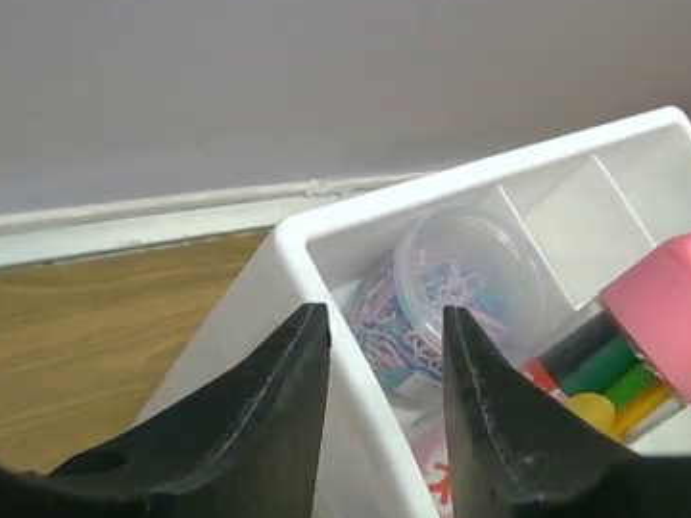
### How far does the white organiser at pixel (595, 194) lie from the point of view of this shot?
approximately 32.3 cm

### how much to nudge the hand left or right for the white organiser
right: 8.4 cm

